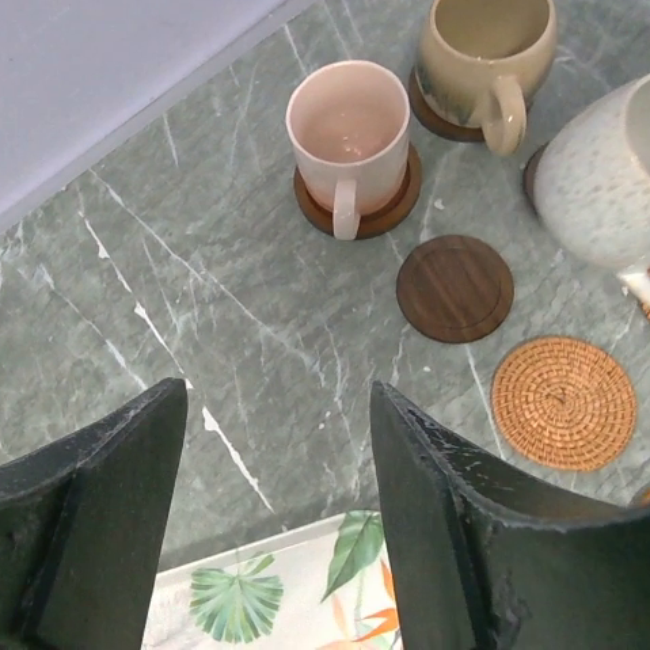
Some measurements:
From the camera's view, is it untrue that the tan-brown glazed mug at (514, 33) is not to the left of the pale pink ceramic mug at (346, 117)?
Answer:
no
Which half of the photo should I crop off to keep the tan-brown glazed mug at (514, 33), left or right?
Answer:
left
